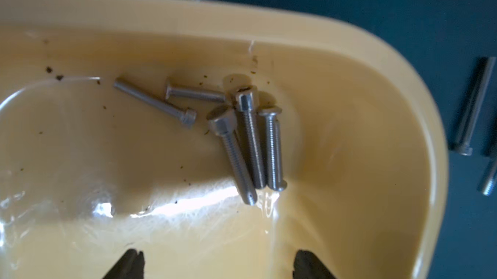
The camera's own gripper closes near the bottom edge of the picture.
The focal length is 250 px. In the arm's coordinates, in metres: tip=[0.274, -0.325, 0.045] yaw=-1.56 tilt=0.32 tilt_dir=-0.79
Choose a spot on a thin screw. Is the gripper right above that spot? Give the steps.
Thin screw: pixel (273, 145)
Spot straight below the gripper: (205, 215)
Gap right in the image ~ 0.031 m
Gap up in the image ~ 0.035 m
Image right, in the arm's axes = (cos(yaw), sin(yaw)) = (cos(-1.56), sin(-1.56)) = (0.011, -1.000)
Image up, in the arm's axes = (-sin(yaw), cos(yaw)) = (1.000, 0.011)
Move = gap right * image right + gap up * image up = 0.031 * (0.011, -1.000) + 0.035 * (1.000, 0.011) = (0.035, -0.031) m
New position = tip + move = (0.274, -0.325) + (0.035, -0.031) = (0.309, -0.356) m
Length of the move = sqrt(0.035**2 + (-0.031)**2) = 0.047 m
Lined up (within 0.02 m)? 0.047 >= 0.02, so no
